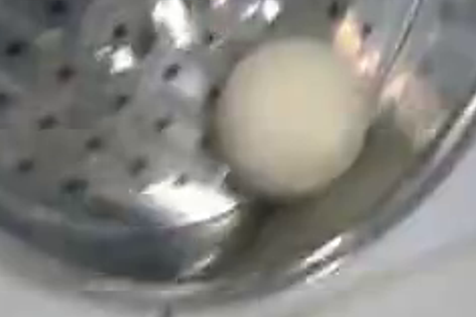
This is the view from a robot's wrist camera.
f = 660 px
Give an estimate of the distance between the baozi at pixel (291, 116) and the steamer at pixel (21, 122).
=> roughly 4.7 inches
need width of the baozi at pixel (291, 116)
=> roughly 2.7 inches
